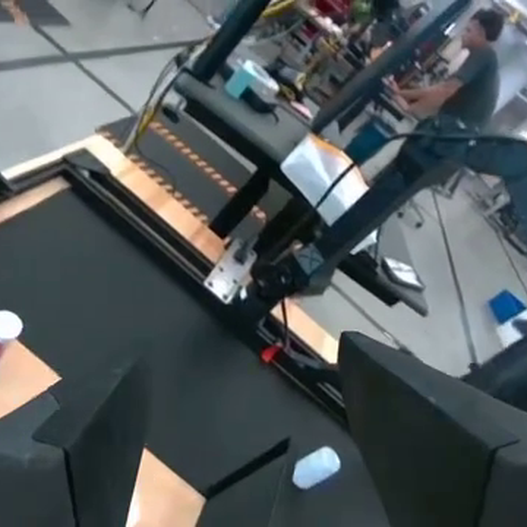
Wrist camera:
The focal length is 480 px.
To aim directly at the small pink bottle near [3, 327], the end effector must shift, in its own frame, down.
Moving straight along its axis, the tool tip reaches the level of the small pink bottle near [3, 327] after 252mm.
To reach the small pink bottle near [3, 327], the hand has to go left.
